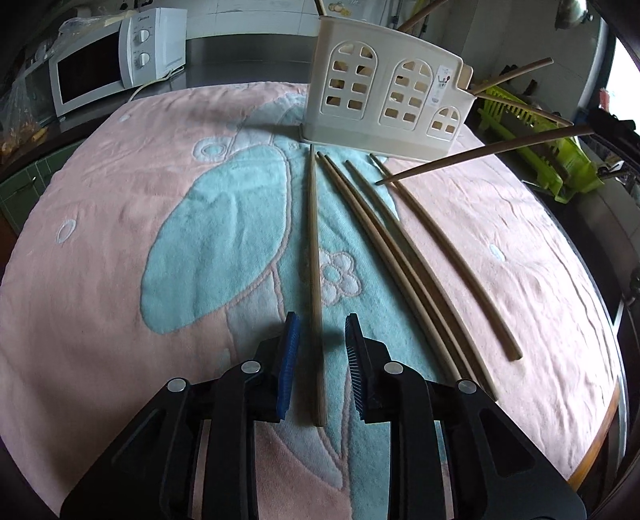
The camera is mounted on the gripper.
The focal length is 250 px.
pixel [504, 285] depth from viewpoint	6.8 in
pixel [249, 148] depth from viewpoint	8.7 in
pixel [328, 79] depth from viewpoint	7.4 in
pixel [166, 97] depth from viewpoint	12.5 in
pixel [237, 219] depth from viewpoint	6.4 in
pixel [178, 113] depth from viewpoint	10.6 in
